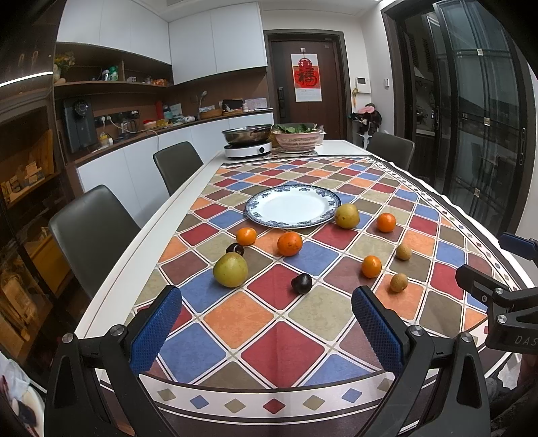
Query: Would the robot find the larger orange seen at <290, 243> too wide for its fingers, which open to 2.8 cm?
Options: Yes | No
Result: Yes
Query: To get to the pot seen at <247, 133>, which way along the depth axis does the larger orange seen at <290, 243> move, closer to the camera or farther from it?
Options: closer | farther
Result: farther
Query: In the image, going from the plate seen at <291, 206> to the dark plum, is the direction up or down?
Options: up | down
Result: down
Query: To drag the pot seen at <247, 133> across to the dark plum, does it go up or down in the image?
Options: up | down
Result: down
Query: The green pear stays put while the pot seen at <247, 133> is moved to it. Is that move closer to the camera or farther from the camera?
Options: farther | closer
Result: closer
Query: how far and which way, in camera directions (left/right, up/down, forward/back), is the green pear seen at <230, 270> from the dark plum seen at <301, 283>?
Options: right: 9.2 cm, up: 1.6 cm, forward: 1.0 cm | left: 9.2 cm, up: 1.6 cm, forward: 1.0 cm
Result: left: 9.2 cm, up: 1.6 cm, forward: 1.0 cm
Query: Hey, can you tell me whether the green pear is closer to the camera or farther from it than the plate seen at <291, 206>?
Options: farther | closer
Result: closer
